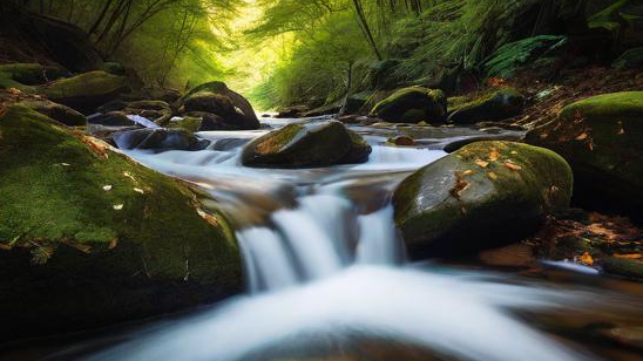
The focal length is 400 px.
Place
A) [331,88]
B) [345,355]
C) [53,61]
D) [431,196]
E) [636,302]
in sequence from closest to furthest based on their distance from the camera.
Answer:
[345,355]
[636,302]
[431,196]
[53,61]
[331,88]

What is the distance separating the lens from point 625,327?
189 cm

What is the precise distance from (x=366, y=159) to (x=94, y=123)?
6105mm

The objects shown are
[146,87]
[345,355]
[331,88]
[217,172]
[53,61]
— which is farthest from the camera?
[331,88]

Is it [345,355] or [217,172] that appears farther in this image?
[217,172]

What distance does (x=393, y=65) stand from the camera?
13.7 meters

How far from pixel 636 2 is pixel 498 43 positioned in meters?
2.84

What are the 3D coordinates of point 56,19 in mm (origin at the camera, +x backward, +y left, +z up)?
(-12377, 8007, 4883)

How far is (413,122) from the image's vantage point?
32.7 feet

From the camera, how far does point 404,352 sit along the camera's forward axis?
1842 mm

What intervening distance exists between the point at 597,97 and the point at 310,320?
11.2 feet

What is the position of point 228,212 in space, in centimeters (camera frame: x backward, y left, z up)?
(-302, 70, -24)

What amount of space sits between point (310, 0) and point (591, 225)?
14929 mm

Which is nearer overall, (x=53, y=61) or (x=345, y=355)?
(x=345, y=355)

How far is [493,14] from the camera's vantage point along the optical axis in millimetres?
8712

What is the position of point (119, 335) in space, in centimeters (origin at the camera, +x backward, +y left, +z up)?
(-192, 96, -74)

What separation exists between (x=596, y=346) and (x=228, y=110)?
9668 millimetres

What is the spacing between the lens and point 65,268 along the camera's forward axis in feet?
5.73

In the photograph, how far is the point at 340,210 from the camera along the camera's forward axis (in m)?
3.53

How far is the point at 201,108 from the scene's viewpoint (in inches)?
409

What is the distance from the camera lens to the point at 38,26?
38.9ft

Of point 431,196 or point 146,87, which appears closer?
point 431,196

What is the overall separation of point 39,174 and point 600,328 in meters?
2.83
